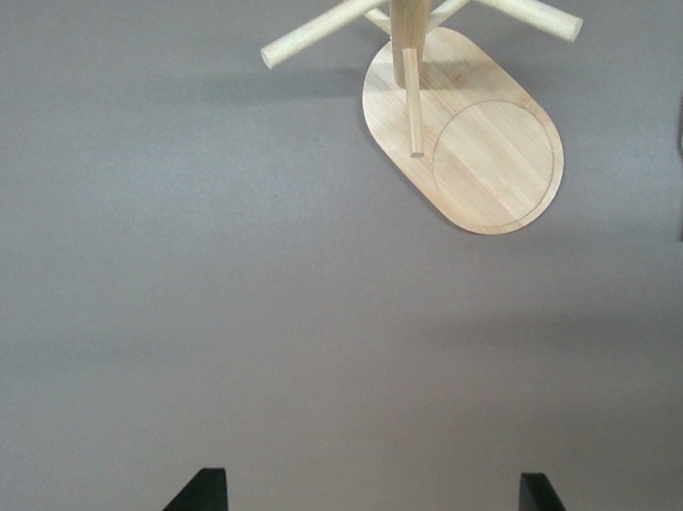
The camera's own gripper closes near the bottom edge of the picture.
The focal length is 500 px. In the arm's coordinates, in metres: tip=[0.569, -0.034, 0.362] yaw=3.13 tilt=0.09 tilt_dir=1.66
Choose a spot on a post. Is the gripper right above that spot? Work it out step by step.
Post: pixel (403, 19)
Going straight down, the gripper lands at: (392, 308)
Offset right in the image: about 0.015 m
Offset up in the image: about 0.210 m
Image right, in the arm's axes = (cos(yaw), sin(yaw)) = (cos(3.13), sin(3.13)) = (-1.000, 0.012)
Image up, in the arm's axes = (-sin(yaw), cos(yaw)) = (-0.012, -1.000)
Move = offset right * image right + offset up * image up = 0.015 * (-1.000, 0.012) + 0.210 * (-0.012, -1.000) = (-0.018, -0.210) m
Target = tip + move = (0.569, -0.034) + (-0.018, -0.210) = (0.551, -0.244) m
Length of the move = sqrt((-0.018)^2 + (-0.210)^2) = 0.211 m
Lined up (within 0.02 m)? 0.211 >= 0.02, so no
